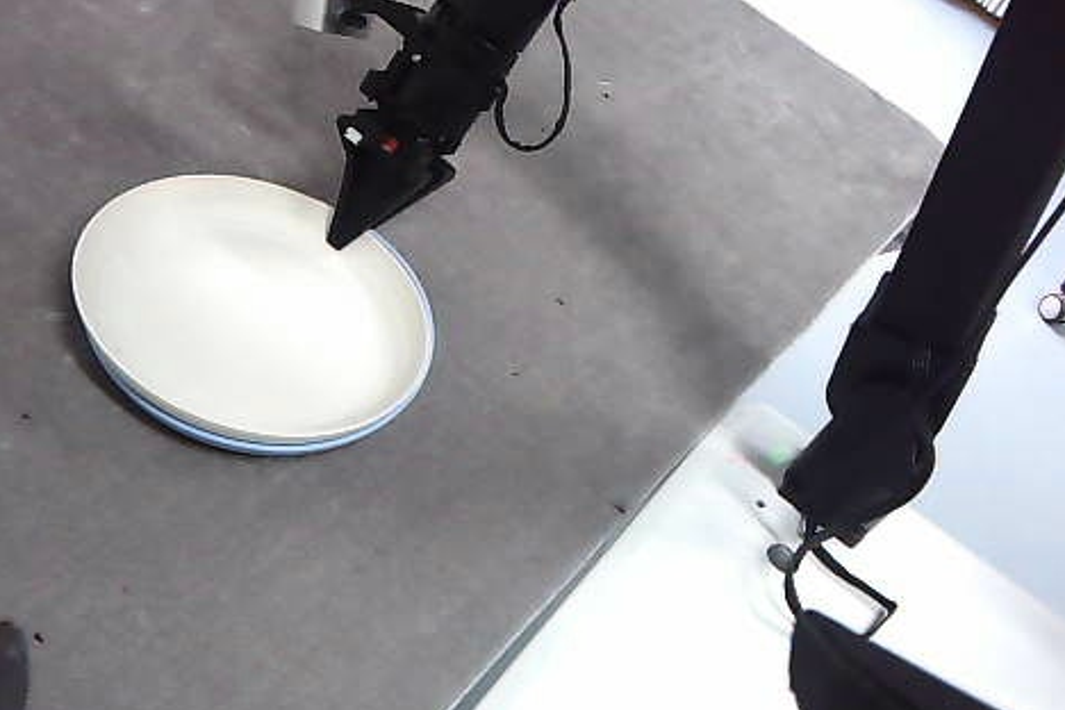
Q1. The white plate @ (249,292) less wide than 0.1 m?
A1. No.

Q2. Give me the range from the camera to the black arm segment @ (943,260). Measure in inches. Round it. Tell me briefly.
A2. The range from the camera to the black arm segment @ (943,260) is 20 in.

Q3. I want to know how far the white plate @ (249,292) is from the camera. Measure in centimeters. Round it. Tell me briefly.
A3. The white plate @ (249,292) appears at a camera distance of 61 cm.

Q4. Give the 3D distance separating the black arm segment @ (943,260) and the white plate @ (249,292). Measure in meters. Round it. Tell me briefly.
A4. The distance of the black arm segment @ (943,260) from the white plate @ (249,292) is about 0.37 m.

